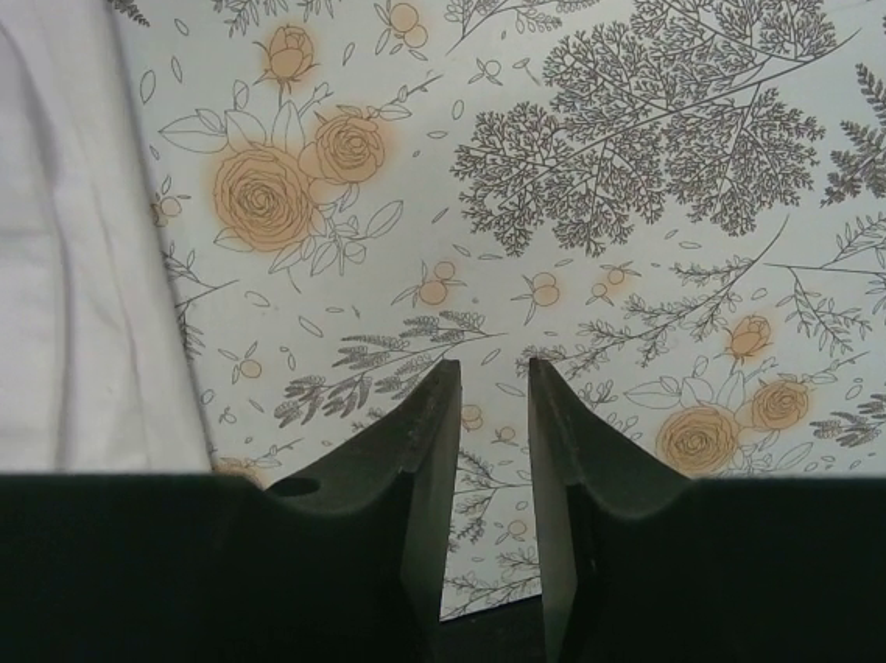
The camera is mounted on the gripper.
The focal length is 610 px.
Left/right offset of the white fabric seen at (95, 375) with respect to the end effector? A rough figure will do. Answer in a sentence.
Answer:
The TCP must translate sideways to align with the white fabric, by 7 inches left.
